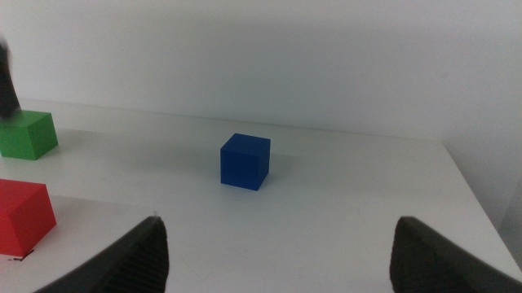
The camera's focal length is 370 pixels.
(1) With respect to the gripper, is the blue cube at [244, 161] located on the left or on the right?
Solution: Easy: left.
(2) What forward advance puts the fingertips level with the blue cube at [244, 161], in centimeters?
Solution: I'd say 31 centimeters.
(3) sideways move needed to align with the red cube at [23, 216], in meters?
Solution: I'd say 0.22 meters left.
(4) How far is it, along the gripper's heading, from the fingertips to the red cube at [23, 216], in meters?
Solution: Looks like 0.19 meters.
